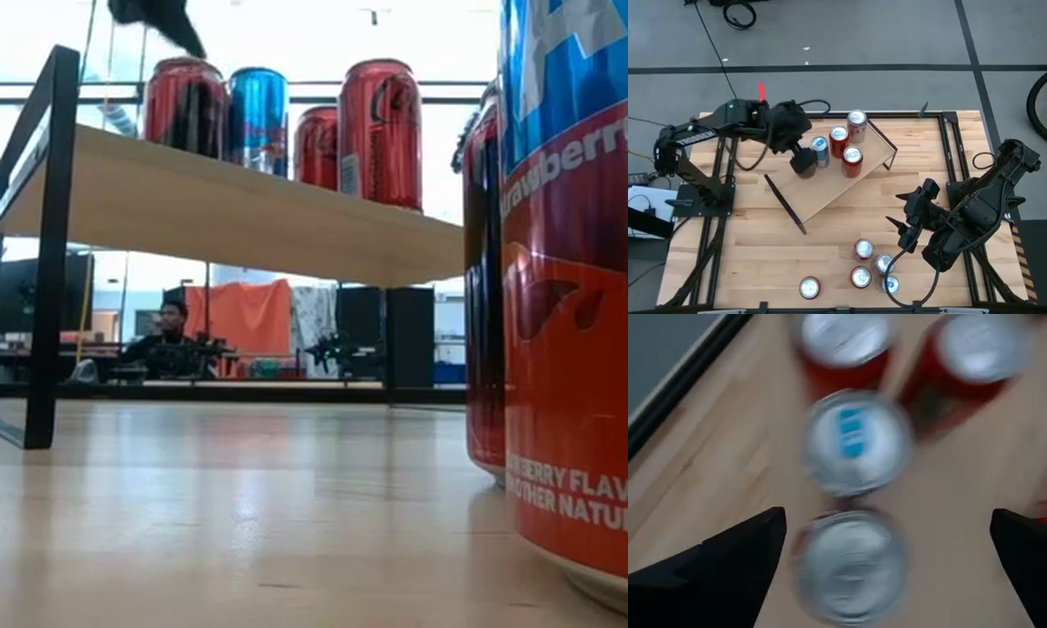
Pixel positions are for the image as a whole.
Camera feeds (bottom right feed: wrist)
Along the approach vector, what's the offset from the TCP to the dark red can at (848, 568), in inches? 0.8 in
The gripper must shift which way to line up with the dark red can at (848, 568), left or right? Left
